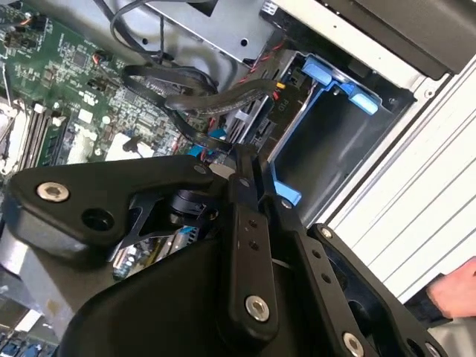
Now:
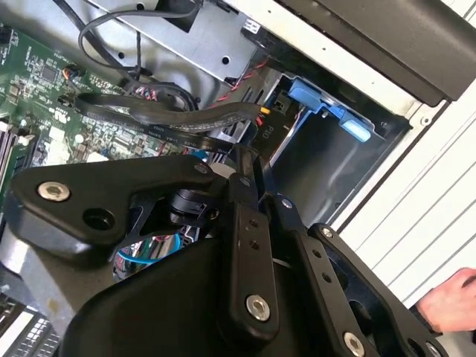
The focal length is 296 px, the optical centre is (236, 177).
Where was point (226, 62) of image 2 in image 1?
[244, 44]
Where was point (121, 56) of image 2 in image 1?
[145, 42]
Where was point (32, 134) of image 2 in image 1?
[63, 115]
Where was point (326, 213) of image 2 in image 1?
[336, 184]
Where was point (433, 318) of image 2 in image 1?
[443, 304]
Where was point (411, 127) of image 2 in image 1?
[415, 100]
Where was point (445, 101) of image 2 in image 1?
[448, 75]
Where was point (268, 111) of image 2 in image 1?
[284, 86]
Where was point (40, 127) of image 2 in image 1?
[71, 109]
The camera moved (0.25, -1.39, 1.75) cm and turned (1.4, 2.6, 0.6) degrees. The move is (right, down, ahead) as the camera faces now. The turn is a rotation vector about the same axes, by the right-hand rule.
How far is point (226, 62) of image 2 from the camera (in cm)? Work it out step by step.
In image 1: (244, 44)
Lens distortion: small
Without the rotation = (244, 44) rotated by (-1.4, -2.6, -0.6) degrees = (229, 53)
Shift in y = 53 - 62 = -9 px, too small to triangulate
Depth by eye ≈ 19.7 cm
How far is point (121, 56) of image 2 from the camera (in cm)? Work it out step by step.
In image 1: (145, 42)
Lens distortion: small
Without the rotation = (145, 42) rotated by (-1.4, -2.6, -0.6) degrees = (130, 50)
Shift in x = 130 - 121 = 9 px, too small to triangulate
Depth by eye ≈ 28.0 cm
